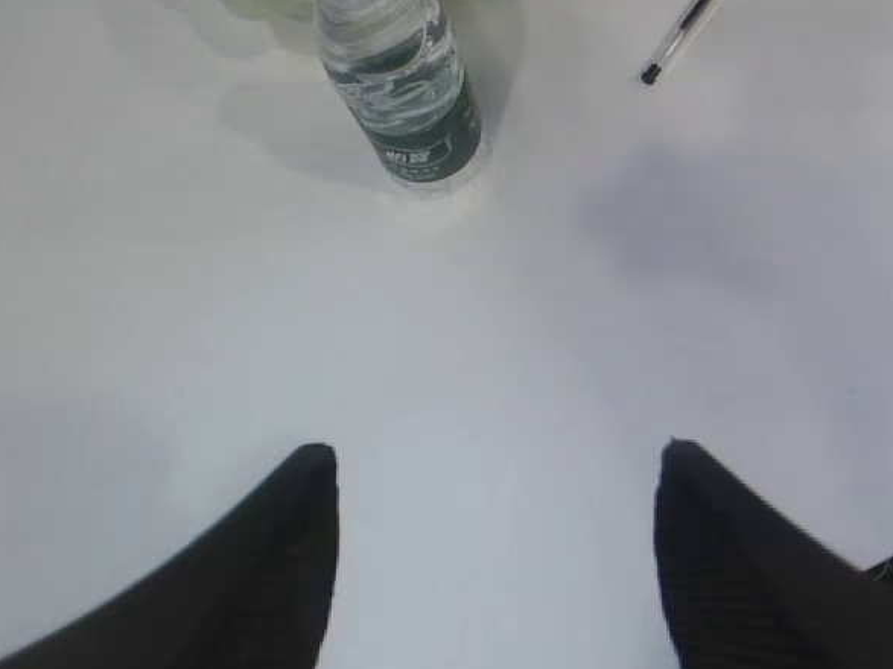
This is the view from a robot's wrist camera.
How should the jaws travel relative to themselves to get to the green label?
Left: 0.032 meters, up: 0.006 meters, forward: 0.270 meters.
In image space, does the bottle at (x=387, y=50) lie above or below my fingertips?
Above.
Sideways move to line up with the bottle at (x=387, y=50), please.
Left: 0.041 meters.
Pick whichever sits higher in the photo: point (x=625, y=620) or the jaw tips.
The jaw tips.
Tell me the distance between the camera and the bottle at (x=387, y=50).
Approx. 0.298 meters.
